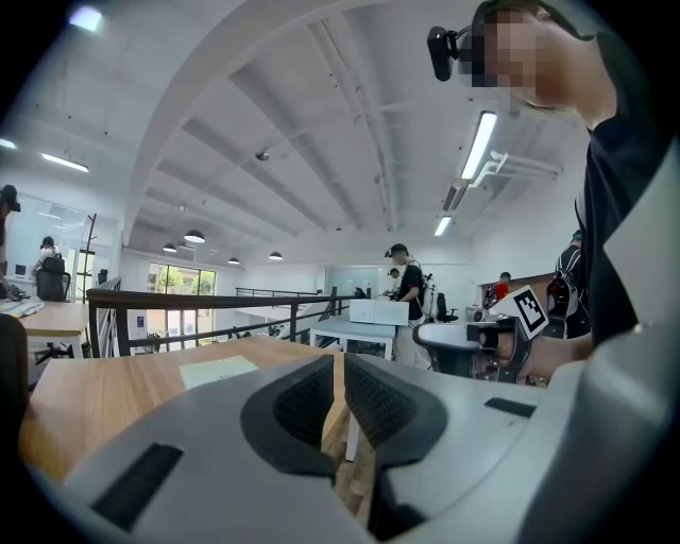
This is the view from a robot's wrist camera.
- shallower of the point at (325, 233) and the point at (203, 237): point at (203, 237)
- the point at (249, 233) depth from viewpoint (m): 6.29
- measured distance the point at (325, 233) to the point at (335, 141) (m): 4.45
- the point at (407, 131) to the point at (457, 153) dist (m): 1.03
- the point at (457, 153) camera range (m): 2.07
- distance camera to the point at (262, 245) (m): 7.76
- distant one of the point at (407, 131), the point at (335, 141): point at (335, 141)
